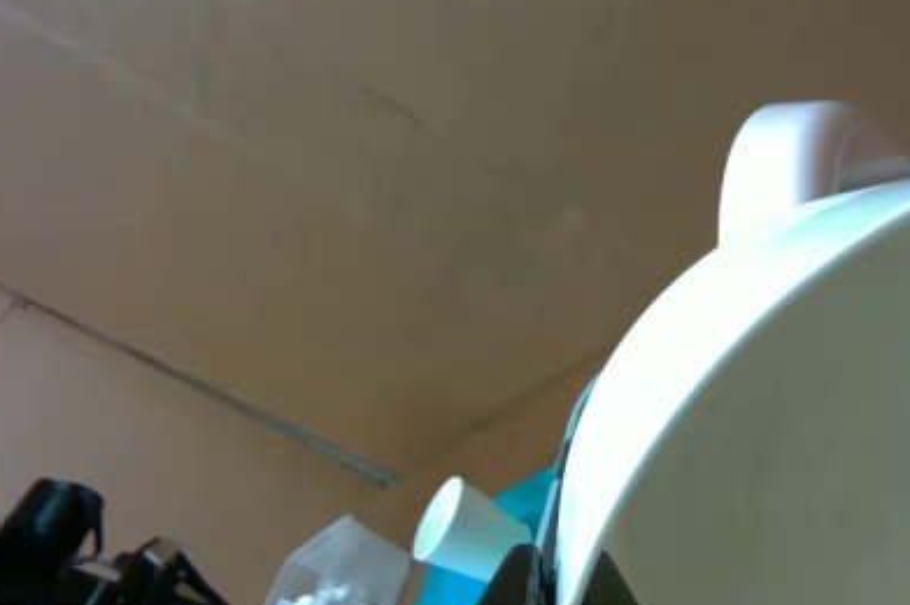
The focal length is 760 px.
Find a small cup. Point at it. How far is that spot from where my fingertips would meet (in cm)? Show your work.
Where the fingertips would meet: pixel (555, 588), depth ≈ 9.5 cm
Small cup: pixel (466, 536), depth ≈ 62.2 cm
Forward = object depth - fingertip depth = 62.2 - 9.5 = 52.7 cm
Right of the fingertips ≈ -7.4 cm
Down from the fingertips ≈ 15.1 cm
Distance = sqrt(forward^2 + right^2 + down^2) = sqrt(52.7^2 + (-7.4)^2 + 15.1^2) = 55.3 cm
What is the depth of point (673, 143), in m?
0.535
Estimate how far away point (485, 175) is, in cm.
61.5
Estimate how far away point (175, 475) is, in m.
1.171
